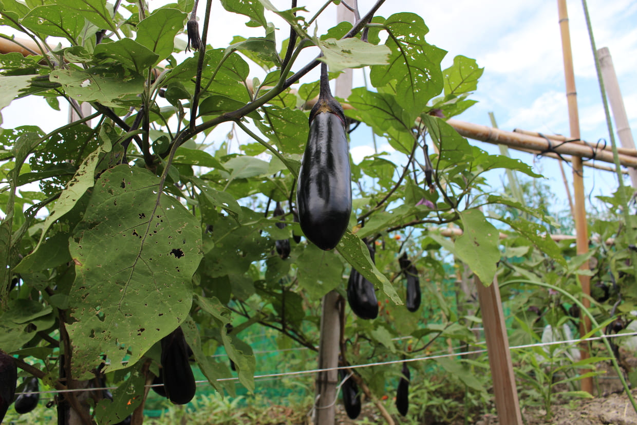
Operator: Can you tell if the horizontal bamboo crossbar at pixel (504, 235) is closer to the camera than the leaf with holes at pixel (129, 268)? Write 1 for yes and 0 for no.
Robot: 0
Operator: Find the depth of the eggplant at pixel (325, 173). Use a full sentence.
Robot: Seen from the camera, the eggplant at pixel (325, 173) lies at a depth of 48 cm.
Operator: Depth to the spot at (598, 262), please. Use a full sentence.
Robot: Seen from the camera, the spot at (598, 262) lies at a depth of 163 cm.
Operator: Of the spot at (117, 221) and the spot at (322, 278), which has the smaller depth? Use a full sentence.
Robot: In the comparison between the spot at (117, 221) and the spot at (322, 278), the closer to the camera is the spot at (117, 221).
